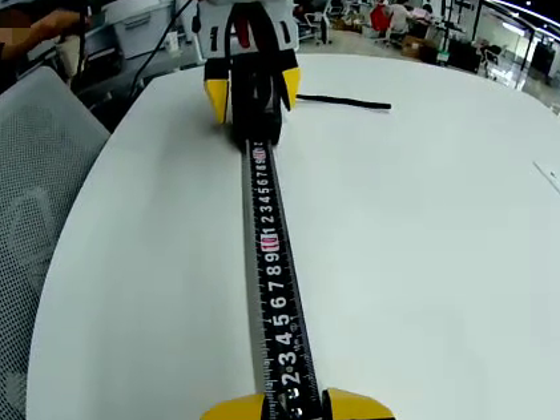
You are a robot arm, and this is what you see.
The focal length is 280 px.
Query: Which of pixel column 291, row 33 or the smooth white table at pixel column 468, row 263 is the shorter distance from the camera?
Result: the smooth white table at pixel column 468, row 263
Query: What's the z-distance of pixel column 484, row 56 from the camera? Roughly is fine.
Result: 368 centimeters
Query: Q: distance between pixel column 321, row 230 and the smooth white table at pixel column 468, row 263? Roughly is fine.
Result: 11 centimeters
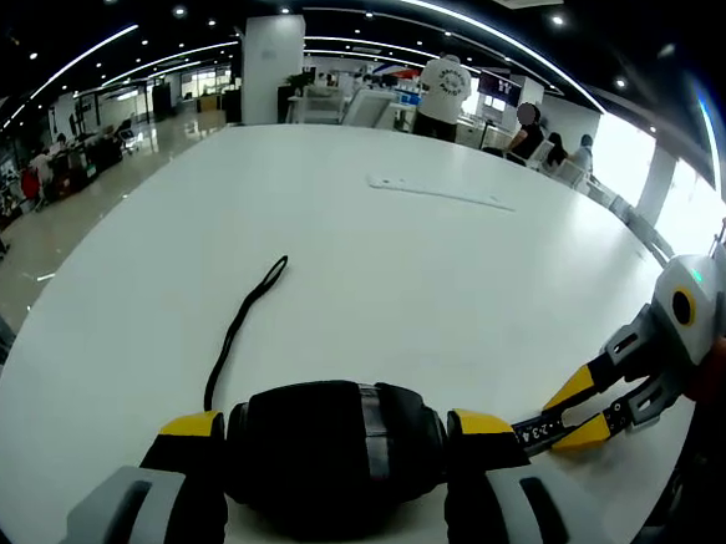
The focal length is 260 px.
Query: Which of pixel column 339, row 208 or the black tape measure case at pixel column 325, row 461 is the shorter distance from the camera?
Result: the black tape measure case at pixel column 325, row 461
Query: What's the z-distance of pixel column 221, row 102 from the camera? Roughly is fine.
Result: 394 centimeters
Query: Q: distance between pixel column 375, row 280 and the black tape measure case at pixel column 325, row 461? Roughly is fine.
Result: 19 centimeters
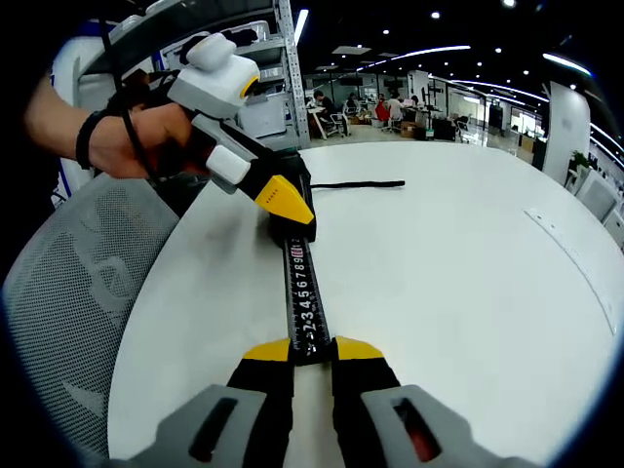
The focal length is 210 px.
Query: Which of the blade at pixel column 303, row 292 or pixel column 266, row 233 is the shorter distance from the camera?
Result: the blade at pixel column 303, row 292
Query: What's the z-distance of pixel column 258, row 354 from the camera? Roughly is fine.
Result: 8 centimeters
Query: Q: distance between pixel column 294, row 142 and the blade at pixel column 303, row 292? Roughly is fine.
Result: 98 centimeters
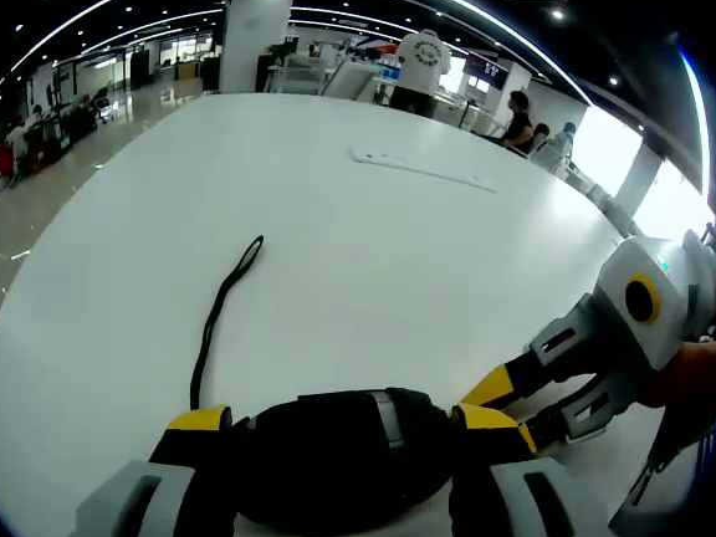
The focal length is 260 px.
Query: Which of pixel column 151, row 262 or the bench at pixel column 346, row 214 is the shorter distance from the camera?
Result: pixel column 151, row 262
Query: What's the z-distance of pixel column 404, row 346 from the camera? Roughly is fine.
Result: 18 centimeters
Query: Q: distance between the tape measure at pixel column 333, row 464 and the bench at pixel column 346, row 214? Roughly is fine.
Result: 24 centimeters
